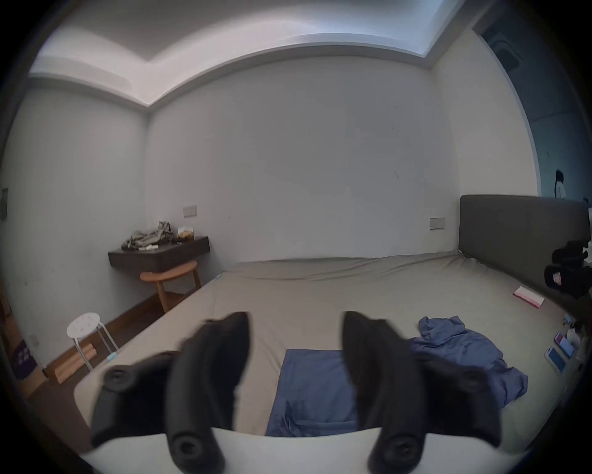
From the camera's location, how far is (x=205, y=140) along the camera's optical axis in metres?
1.308

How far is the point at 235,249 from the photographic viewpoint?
57.25 inches

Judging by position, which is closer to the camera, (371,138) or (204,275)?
(371,138)

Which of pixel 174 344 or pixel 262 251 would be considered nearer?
pixel 174 344

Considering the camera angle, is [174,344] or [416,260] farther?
[416,260]

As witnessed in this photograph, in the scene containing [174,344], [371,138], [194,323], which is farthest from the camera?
[371,138]

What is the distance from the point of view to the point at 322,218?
1303mm

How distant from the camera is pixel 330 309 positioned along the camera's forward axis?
70.6 centimetres

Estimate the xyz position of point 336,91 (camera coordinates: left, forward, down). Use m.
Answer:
(-0.328, 1.088, -1.201)

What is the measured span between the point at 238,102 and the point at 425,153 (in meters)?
1.664

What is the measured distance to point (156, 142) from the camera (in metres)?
1.367

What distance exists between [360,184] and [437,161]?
0.768 metres

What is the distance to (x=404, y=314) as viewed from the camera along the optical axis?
1.879 feet

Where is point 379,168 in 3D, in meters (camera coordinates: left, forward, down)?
(-0.634, 1.172, -0.523)

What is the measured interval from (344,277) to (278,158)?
0.985 m

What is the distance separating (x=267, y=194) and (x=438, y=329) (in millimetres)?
1326

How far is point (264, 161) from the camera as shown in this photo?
128.3 centimetres

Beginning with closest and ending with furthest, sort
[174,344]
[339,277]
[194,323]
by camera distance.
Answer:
[174,344], [194,323], [339,277]

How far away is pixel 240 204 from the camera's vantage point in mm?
1373

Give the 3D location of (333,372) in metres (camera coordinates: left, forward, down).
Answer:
(-0.103, 0.381, 0.370)

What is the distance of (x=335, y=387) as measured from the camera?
0.332 metres

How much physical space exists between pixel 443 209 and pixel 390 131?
78.9 cm

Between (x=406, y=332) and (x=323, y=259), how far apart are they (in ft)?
2.918
